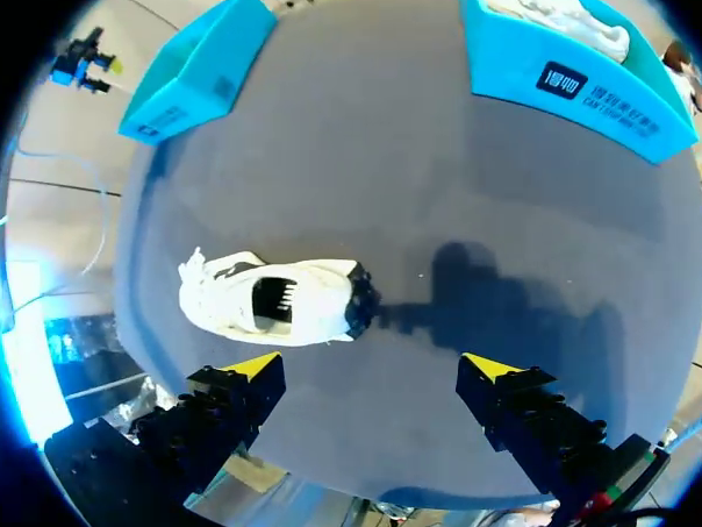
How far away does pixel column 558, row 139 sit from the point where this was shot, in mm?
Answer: 199 mm
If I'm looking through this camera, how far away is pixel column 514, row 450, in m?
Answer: 0.045 m
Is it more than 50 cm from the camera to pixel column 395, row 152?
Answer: no
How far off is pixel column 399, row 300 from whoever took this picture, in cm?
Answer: 26.5 cm
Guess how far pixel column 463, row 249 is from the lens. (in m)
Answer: 0.243 m
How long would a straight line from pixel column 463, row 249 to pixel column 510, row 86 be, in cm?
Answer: 21.9 cm
